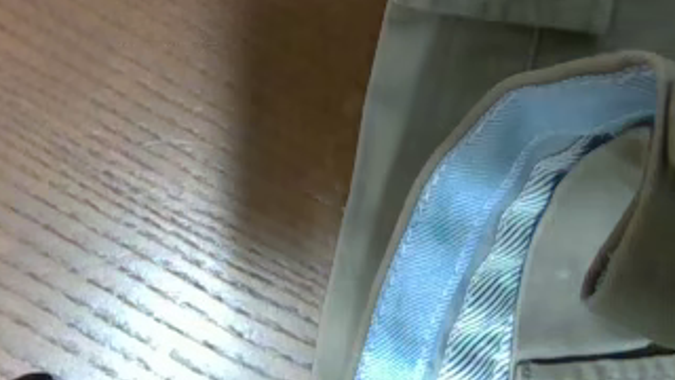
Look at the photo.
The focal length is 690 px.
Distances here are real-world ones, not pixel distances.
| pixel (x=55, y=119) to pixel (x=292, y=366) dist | 8.2 centimeters |
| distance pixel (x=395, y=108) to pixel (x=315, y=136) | 2.0 centimeters |
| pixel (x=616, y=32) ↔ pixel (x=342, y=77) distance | 6.8 centimeters |
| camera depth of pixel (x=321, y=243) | 16.9 centimeters |
